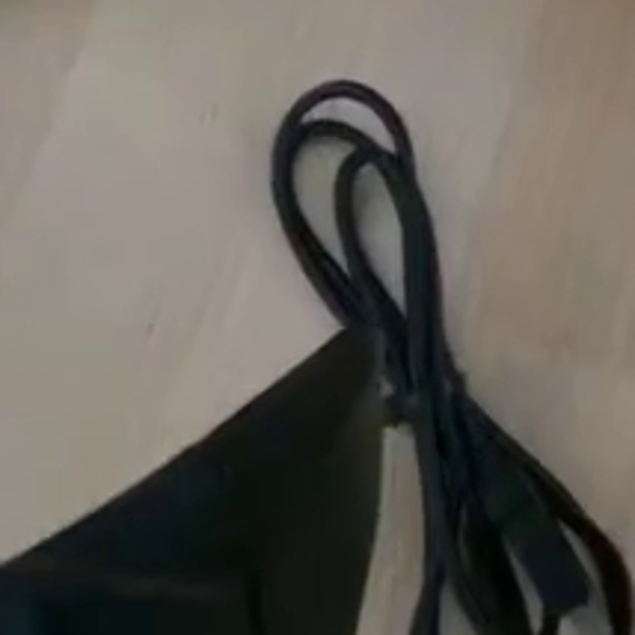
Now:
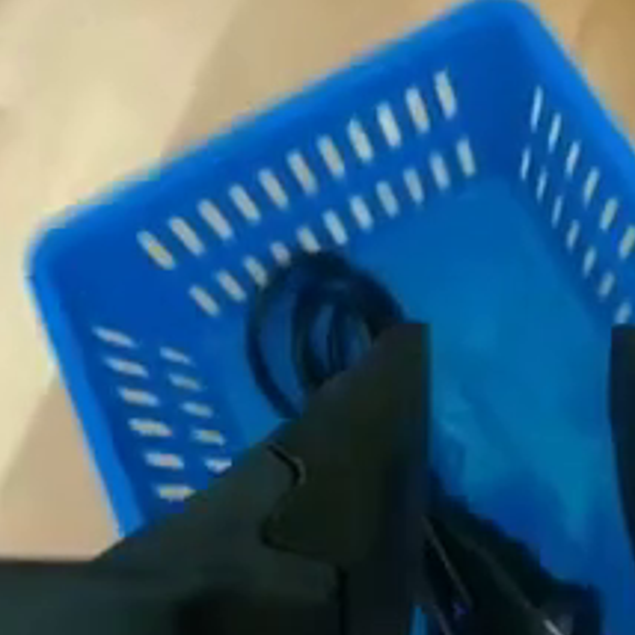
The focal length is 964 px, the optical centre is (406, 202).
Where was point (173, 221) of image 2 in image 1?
out of view
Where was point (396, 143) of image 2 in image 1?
out of view
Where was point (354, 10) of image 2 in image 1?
out of view
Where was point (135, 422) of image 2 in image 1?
out of view
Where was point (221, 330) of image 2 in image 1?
out of view
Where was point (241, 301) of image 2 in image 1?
out of view
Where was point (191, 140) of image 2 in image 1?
out of view
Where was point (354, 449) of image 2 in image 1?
on the gripper
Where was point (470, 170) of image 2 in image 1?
out of view
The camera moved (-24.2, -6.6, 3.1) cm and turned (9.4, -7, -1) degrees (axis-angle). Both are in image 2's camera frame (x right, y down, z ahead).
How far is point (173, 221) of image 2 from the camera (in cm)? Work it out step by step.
Same point in image 1: out of view, so can't triangulate
Depth by eye ~ 20.0 cm
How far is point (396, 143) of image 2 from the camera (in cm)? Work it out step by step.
Same point in image 1: out of view, so can't triangulate
Depth by eye ~ 21.4 cm
